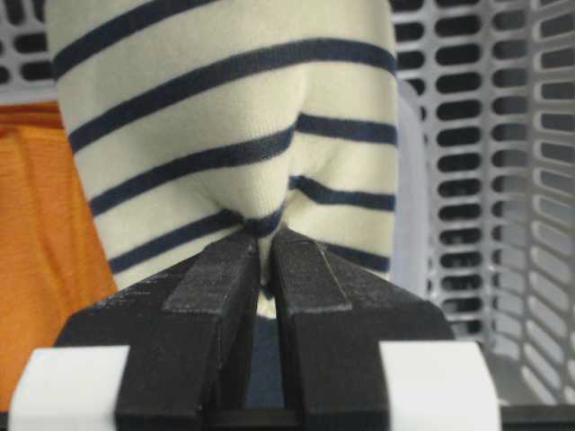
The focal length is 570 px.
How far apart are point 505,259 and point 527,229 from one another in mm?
30

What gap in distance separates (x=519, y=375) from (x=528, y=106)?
155 mm

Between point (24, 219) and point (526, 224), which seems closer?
point (24, 219)

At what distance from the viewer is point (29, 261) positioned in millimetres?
228

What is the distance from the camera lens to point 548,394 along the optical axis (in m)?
0.31

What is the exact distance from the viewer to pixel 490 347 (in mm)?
349

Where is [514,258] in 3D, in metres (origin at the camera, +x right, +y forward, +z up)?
(0.137, 0.329, -0.027)

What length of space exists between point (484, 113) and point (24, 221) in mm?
236

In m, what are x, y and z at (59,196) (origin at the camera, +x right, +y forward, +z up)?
(-0.086, 0.224, 0.006)

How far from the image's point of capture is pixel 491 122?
12.28 inches

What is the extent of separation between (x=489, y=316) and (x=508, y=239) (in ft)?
0.16

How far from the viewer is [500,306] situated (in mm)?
344

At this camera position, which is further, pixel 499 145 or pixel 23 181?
pixel 499 145

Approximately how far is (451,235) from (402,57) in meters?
0.11

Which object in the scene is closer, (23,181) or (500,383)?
(23,181)

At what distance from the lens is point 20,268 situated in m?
0.23

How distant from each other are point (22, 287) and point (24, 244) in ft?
0.06

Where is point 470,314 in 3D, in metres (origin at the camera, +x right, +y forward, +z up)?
(0.116, 0.343, -0.062)

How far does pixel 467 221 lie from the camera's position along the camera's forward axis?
0.33 metres

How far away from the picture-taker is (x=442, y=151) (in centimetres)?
31.7

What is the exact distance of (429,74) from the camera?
0.30 m
